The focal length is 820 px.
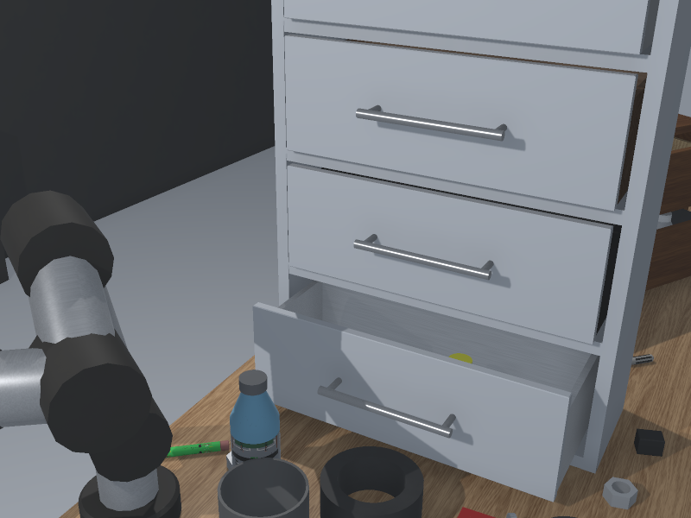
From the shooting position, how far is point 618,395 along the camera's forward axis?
40.24 inches

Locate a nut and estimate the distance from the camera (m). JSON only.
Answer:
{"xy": [619, 493], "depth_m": 0.933}

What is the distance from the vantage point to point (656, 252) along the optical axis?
1369mm

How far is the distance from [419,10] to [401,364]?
39.4 cm

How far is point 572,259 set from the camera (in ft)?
2.919

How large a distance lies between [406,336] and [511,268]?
243 millimetres

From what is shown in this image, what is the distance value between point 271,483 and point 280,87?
0.468 meters

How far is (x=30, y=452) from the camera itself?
86.72 inches

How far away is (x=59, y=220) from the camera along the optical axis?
0.711m

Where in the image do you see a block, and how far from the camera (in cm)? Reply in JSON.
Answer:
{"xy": [649, 442], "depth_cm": 101.3}

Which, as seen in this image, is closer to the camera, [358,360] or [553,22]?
[553,22]

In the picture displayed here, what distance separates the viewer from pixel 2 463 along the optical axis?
216.3cm

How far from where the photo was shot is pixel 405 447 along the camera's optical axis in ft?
3.261

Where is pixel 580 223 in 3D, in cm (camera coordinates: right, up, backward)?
(24.9, 3.8, -87.1)

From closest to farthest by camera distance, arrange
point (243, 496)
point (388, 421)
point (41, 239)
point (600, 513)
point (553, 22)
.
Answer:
1. point (41, 239)
2. point (553, 22)
3. point (243, 496)
4. point (600, 513)
5. point (388, 421)

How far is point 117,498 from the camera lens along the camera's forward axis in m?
0.865

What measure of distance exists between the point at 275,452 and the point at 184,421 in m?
0.222

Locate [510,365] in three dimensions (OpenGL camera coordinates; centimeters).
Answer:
(21.3, -13.8, -106.1)

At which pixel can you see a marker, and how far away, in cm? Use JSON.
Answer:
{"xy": [199, 448], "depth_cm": 100.8}

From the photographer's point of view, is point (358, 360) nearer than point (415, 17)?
No
